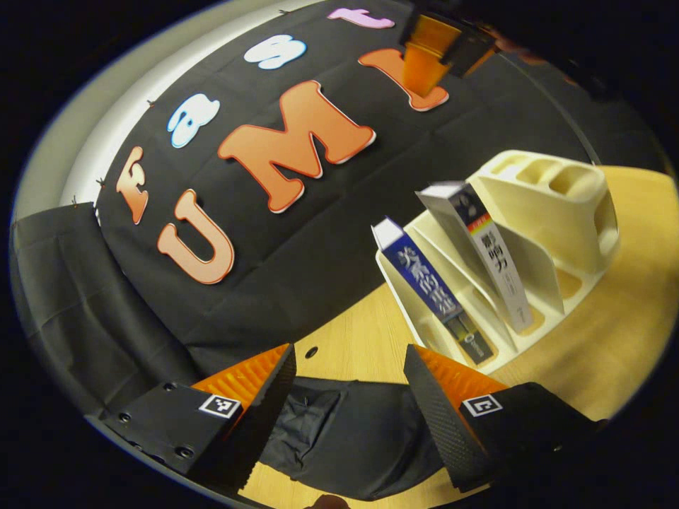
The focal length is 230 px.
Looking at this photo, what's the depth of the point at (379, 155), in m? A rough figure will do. 0.57 m
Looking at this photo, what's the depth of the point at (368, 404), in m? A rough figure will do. 0.30 m
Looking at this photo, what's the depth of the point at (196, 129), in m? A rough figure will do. 0.52 m
